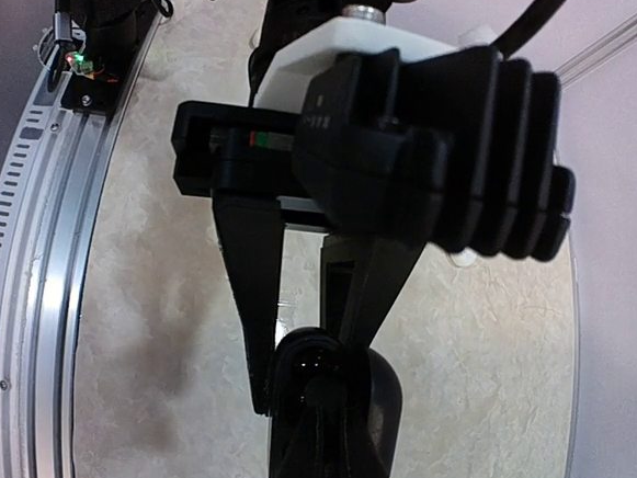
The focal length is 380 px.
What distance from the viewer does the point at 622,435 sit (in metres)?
0.405

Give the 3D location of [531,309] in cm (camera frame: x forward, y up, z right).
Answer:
(49.1, -10.8, 31.7)

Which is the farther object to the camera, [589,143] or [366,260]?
[589,143]

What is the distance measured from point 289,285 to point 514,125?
35.8 centimetres

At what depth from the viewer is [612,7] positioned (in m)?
0.419

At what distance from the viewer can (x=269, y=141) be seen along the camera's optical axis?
0.106 m

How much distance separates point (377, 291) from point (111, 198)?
12.74 inches

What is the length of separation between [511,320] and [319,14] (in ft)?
1.590

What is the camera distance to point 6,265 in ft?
0.939

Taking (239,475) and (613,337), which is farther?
(613,337)

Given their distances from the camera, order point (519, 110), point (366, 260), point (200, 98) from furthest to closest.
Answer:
point (200, 98) > point (366, 260) > point (519, 110)

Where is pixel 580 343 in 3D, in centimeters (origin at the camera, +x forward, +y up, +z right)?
(53.4, -18.9, 46.3)

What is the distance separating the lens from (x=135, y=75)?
0.375 metres

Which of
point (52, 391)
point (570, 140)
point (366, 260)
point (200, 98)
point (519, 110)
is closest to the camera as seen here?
point (519, 110)

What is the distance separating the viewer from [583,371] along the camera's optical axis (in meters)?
0.516

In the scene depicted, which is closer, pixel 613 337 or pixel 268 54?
pixel 268 54

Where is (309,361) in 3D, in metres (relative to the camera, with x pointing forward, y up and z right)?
(0.110, -0.037, -0.003)

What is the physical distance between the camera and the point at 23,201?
1.002 ft

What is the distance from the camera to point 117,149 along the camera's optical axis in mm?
353

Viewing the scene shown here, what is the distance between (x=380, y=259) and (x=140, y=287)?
29.1 centimetres

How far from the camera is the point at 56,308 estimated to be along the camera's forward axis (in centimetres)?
29.8

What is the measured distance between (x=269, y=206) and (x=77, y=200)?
12.68 inches

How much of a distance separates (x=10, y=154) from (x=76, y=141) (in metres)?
0.084
